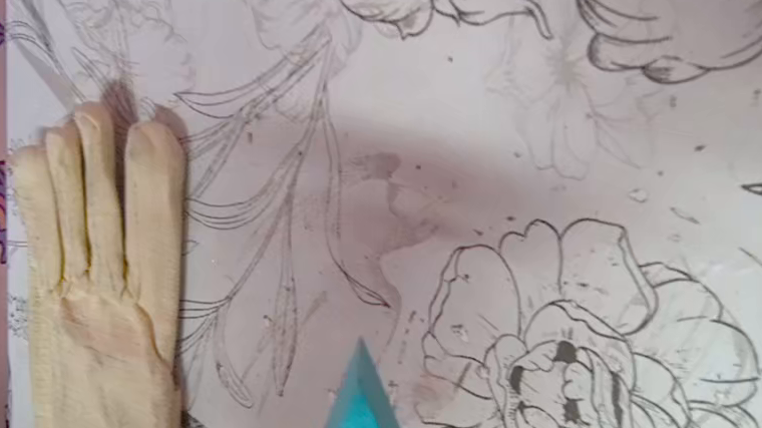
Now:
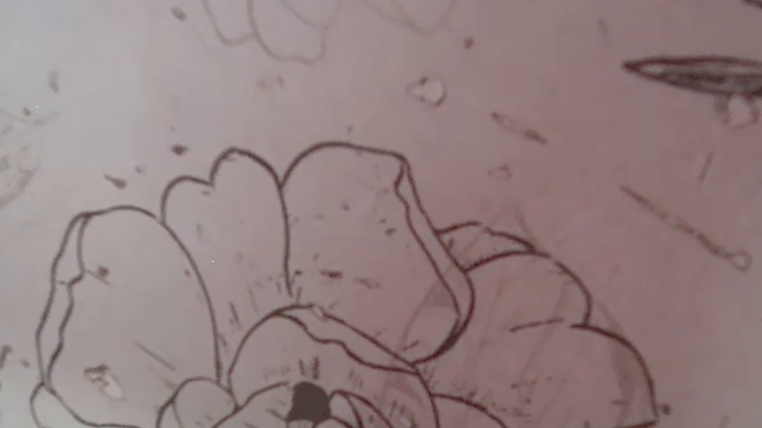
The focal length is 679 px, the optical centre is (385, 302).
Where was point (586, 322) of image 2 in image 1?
[719, 319]
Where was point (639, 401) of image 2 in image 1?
[749, 365]
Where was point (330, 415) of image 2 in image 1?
[576, 360]
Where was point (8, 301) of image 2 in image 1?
[418, 288]
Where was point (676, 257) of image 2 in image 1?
out of view
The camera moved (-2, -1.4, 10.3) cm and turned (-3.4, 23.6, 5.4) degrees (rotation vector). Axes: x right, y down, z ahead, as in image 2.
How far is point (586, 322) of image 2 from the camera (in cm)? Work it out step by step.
In image 1: (719, 319)
Lens distortion: small
Corrected for the turn = (719, 319) rotated by (3.4, -23.6, -5.4) degrees = (415, 263)
Disparity in x = 415 - 586 = -171 px
Pixels from centre = 415 - 385 = 30 px
Depth = (focal length * move right - pixels from centre * move ahead) / disparity = (679 * (-2) - 30 * 10.3) / (-171) = (-1358 - 309) / (-171) = -1667 / (-171) = 9.7 cm
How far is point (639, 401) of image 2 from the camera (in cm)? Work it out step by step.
In image 1: (749, 365)
Lens distortion: small
Corrected for the turn = (749, 365) rotated by (3.4, -23.6, -5.4) degrees = (441, 301)
Disparity in x = 441 - 639 = -198 px
Pixels from centre = 441 - 385 = 56 px
Depth = (focal length * move right - pixels from centre * move ahead) / disparity = (679 * (-2) - 56 * 10.3) / (-198) = (-1358 - 576.8) / (-198) = -1934.8 / (-198) = 9.8 cm
